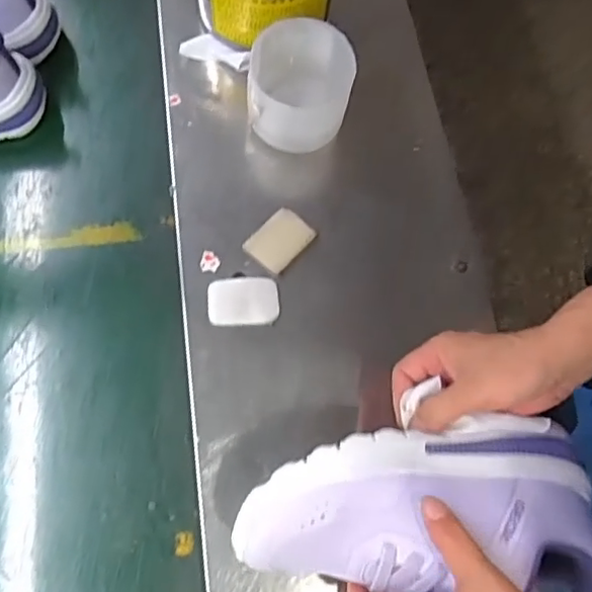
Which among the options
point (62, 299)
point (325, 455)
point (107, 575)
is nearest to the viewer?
point (325, 455)

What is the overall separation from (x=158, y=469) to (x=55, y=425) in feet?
0.31

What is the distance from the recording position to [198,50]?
0.57 meters

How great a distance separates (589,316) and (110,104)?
18.83 inches

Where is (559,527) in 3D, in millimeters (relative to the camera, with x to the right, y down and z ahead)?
(163, 141, 389)

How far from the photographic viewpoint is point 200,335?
1.615ft

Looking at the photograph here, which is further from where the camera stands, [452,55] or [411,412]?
[452,55]

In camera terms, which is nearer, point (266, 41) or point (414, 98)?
point (266, 41)

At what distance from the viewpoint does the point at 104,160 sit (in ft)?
1.86

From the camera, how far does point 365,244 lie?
54.0cm

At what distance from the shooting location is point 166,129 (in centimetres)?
56.3

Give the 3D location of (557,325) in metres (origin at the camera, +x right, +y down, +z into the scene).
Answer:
(0.166, 0.017, 0.387)

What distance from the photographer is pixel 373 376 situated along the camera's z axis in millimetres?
506

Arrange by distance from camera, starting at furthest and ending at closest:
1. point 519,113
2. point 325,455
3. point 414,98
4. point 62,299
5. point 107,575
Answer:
point 519,113 → point 414,98 → point 62,299 → point 107,575 → point 325,455

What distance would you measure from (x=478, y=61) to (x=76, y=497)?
141.6cm

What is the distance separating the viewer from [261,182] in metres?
0.56

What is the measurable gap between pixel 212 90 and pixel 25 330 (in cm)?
28.3

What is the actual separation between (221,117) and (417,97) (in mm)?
197

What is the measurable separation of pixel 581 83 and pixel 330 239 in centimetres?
131.2

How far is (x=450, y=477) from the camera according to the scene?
15.51 inches

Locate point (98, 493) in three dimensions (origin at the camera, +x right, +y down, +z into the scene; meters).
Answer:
(-0.156, 0.153, 0.484)

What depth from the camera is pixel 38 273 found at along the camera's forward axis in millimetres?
529

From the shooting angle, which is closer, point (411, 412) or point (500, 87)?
point (411, 412)
